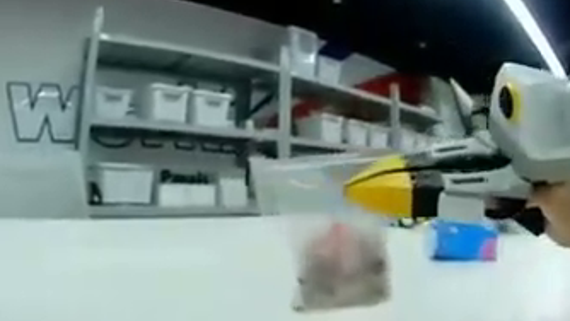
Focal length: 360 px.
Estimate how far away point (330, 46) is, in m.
4.402
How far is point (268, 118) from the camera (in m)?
3.790
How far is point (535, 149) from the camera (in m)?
0.175
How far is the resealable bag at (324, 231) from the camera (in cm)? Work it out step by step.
Actual size ≈ 11.3 cm
Opposite edges: (316, 158), (334, 307)
Size in pixels = sqrt((334 - 316)^2 + (307 - 158)^2) = 150 px
Distance = focal length * actual size / size in pixels = 360 * 11.3 / 150 = 27.1 cm
